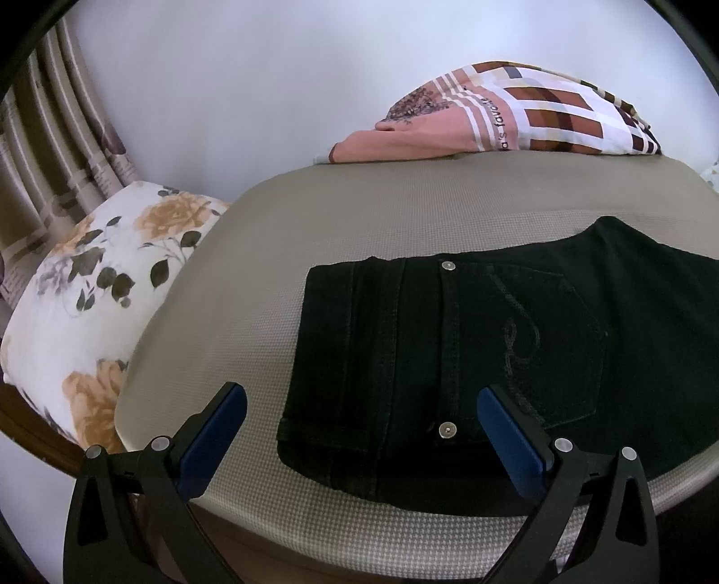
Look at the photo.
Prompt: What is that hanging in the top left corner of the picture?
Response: A curtain

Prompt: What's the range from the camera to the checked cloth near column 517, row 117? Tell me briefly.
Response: Close to 310 mm.

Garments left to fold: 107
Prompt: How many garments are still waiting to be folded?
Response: There are 107 garments left to fold.

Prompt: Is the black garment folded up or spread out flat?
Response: The black garment is folded up.

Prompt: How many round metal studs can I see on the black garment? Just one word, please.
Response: Two

